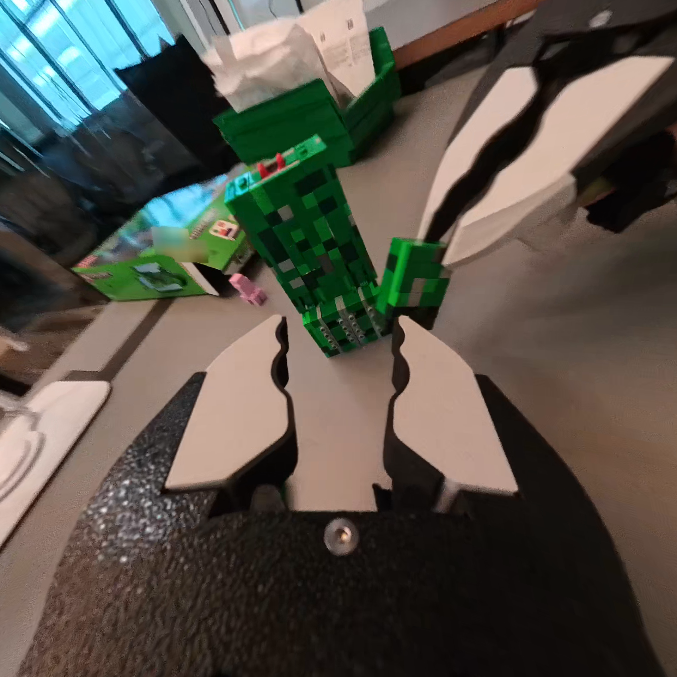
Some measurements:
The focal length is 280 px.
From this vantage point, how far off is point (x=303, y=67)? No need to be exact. 40 centimeters.
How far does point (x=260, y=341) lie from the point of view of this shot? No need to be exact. 11 centimeters.
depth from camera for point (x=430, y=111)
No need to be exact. 52 centimeters.
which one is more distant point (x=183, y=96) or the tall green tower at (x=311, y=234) Point (x=183, y=96).
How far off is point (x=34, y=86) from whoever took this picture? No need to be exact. 414 centimeters.
